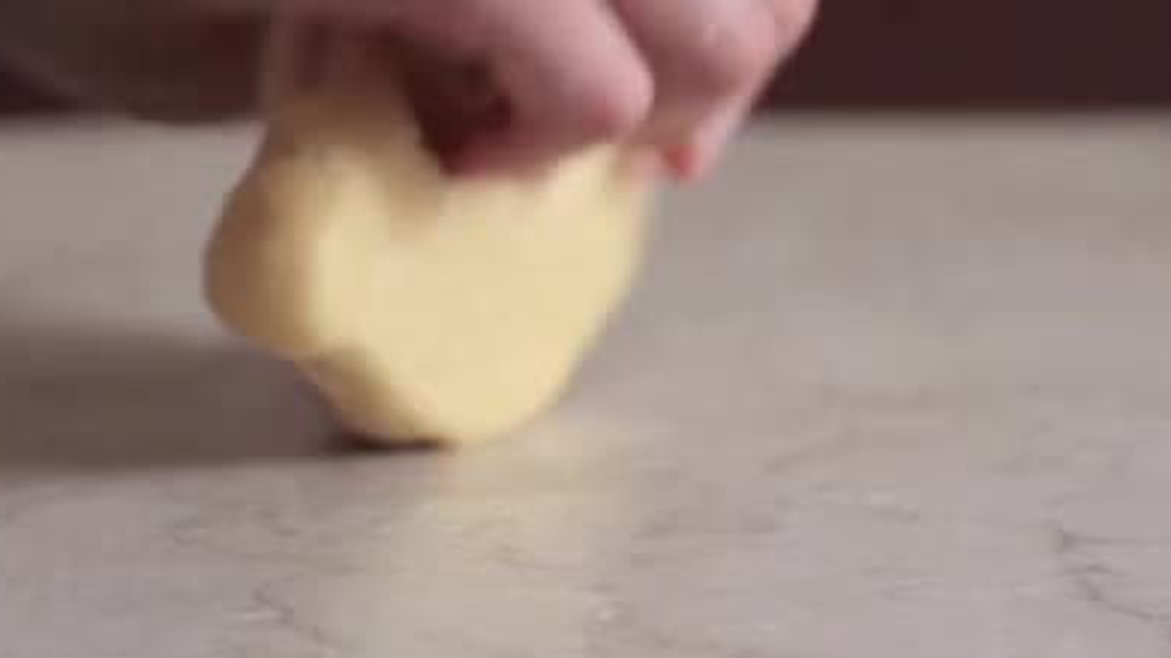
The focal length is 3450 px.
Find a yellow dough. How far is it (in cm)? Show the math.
Pixel: (415, 259)
Edges: (244, 175), (590, 341)
Apparent size = sqrt((590 - 244)**2 + (341 - 175)**2) = 384 px
Real size ~ 7.0 cm
Distance from the camera = focal length * real size / apparent size = 3450 * 7.0 / 384 = 62.9 cm
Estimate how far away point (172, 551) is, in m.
0.603
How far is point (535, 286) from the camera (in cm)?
67.0
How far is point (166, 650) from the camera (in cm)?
55.9
